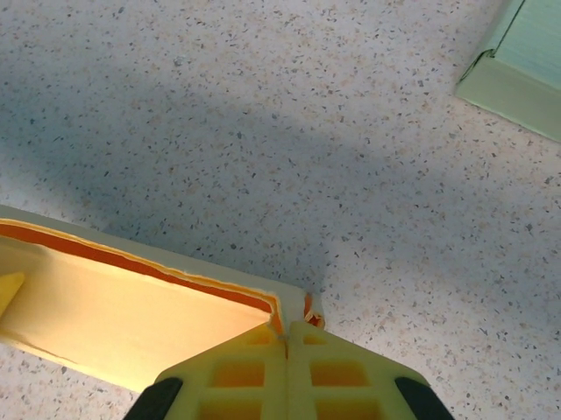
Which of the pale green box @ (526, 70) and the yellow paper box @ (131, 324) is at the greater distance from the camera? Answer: the pale green box
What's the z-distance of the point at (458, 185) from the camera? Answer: 8.4 inches
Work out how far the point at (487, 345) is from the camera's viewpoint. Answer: 7.8 inches
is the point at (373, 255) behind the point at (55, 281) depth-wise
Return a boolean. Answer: true
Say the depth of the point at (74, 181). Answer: 9.4 inches
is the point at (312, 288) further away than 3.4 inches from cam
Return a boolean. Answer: true
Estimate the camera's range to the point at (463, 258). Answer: 8.1 inches
